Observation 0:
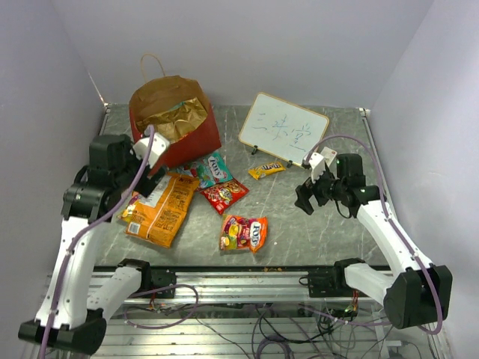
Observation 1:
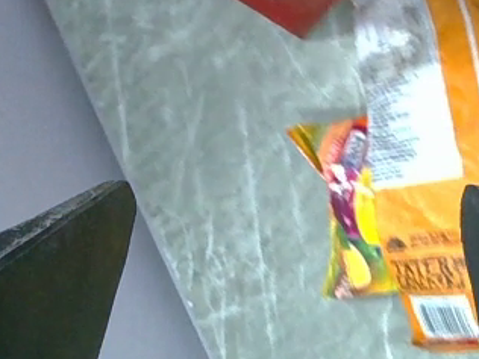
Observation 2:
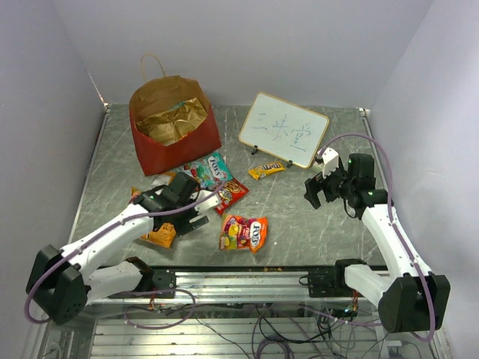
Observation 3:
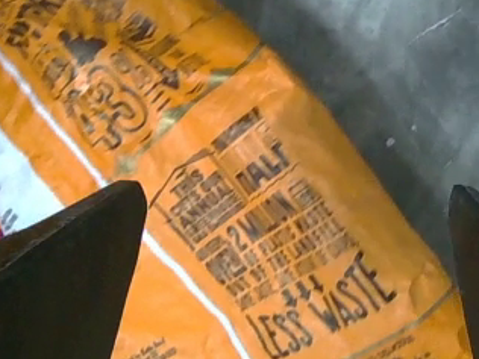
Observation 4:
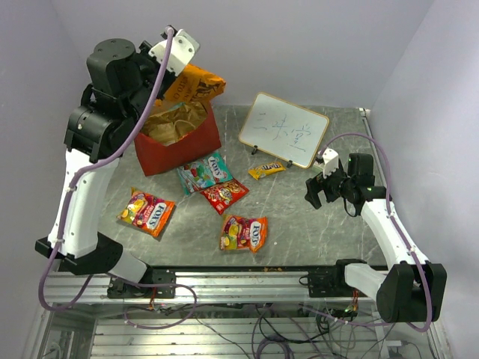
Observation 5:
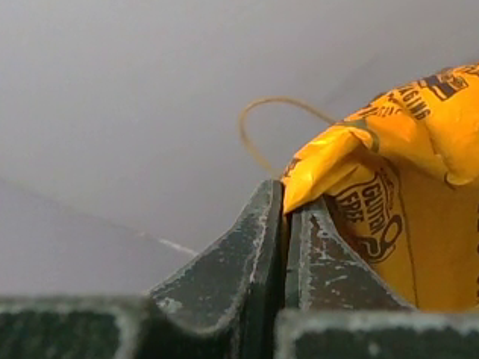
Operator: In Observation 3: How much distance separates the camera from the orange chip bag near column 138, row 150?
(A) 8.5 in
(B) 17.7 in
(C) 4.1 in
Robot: A
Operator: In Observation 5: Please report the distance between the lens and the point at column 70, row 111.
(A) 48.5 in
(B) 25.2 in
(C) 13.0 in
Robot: B
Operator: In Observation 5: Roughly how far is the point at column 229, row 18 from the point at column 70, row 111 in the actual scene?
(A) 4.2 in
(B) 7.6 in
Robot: B
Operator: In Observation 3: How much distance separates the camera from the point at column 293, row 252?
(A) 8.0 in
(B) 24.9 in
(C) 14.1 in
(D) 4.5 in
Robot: A
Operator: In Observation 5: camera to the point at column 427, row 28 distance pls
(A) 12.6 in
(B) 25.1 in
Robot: B
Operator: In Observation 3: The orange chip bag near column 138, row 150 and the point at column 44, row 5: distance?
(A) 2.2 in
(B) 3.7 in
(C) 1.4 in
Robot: A
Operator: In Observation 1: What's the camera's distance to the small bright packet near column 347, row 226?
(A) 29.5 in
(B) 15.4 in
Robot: B
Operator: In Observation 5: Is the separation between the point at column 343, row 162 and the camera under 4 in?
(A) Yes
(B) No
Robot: B
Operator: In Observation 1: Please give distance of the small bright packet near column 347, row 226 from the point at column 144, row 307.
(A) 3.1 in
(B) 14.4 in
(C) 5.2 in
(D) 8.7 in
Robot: D
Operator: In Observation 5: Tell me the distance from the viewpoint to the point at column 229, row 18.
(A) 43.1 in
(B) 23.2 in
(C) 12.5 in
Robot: B
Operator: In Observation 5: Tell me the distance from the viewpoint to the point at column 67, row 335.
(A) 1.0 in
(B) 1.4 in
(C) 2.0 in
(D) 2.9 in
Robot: B
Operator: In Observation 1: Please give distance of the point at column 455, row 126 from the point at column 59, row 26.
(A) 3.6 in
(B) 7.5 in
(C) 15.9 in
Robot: C
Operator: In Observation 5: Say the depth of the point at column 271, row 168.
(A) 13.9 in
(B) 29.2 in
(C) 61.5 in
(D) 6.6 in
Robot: B
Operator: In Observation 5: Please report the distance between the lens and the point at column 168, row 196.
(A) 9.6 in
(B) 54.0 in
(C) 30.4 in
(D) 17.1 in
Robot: C
